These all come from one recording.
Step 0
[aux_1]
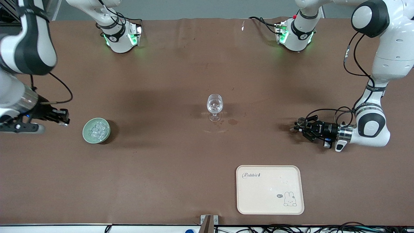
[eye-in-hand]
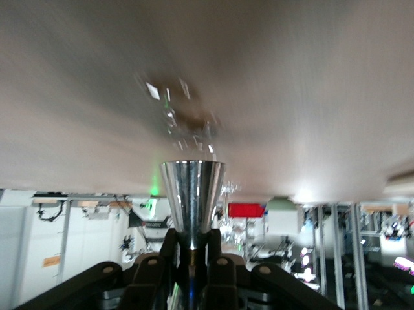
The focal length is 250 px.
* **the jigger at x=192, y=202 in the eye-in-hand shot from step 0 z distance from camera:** 131 mm.
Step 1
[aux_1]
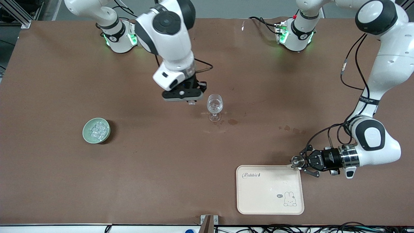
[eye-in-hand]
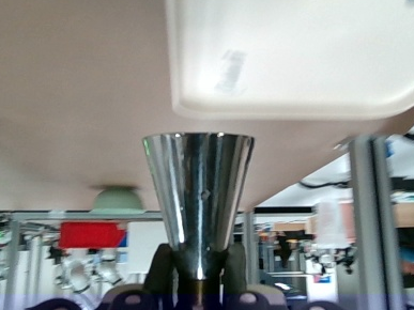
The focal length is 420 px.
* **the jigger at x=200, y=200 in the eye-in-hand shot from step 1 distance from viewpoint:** 138 mm.
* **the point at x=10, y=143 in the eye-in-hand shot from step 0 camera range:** 187 mm.
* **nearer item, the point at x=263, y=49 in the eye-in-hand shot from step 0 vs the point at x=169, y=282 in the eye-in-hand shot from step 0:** The point at x=263, y=49 in the eye-in-hand shot from step 0.
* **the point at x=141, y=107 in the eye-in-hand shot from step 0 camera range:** 111 mm.
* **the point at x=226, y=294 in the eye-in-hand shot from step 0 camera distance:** 88 mm.
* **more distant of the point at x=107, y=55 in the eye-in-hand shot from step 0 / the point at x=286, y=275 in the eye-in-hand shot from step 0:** The point at x=286, y=275 in the eye-in-hand shot from step 0.
